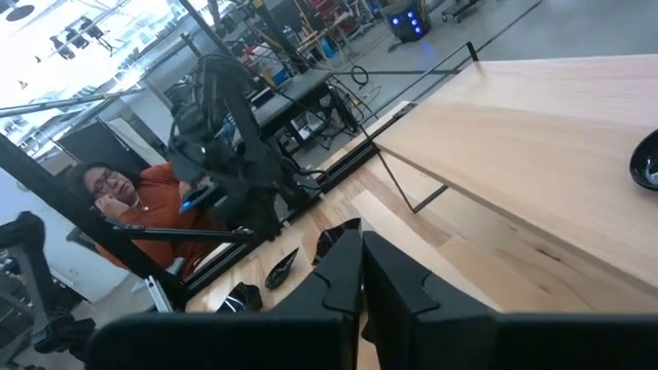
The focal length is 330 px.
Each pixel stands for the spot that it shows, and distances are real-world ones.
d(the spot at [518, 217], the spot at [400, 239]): 0.31 m
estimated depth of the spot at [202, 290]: 0.81 m
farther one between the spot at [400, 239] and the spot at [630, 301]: The spot at [400, 239]
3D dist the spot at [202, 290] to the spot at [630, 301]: 0.79 m
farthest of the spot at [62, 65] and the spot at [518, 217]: The spot at [62, 65]
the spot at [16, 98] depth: 3.70 m
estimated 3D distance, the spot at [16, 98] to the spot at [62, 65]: 0.60 m
